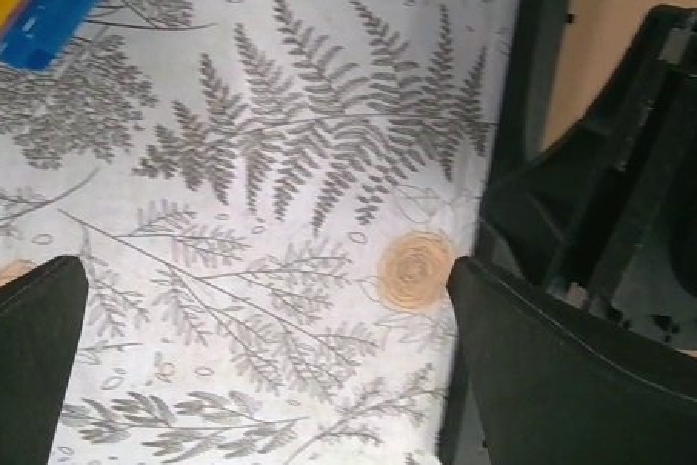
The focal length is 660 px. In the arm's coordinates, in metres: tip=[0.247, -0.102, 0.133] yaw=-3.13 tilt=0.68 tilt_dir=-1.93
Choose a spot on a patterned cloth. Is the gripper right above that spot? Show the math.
Patterned cloth: pixel (243, 145)
Where the gripper would land: (188, 154)
Offset right in the picture ≈ 0.023 m
Offset up in the picture ≈ 0.002 m
Picture right, in the arm's axes = (cos(yaw), sin(yaw)) = (cos(-3.13), sin(-3.13)) = (-1.000, -0.012)
Picture up, in the arm's axes = (-sin(yaw), cos(yaw)) = (0.012, -1.000)
Move = offset right · picture right + offset up · picture up = 0.023 · (-1.000, -0.012) + 0.002 · (0.012, -1.000) = (-0.023, -0.002) m
Target = tip + move = (0.247, -0.102) + (-0.023, -0.002) = (0.224, -0.104) m
Distance to move = √((-0.023)² + (-0.002)²) = 0.023 m
Lined up (within 0.02 m)? 0.023 ≥ 0.02, so no
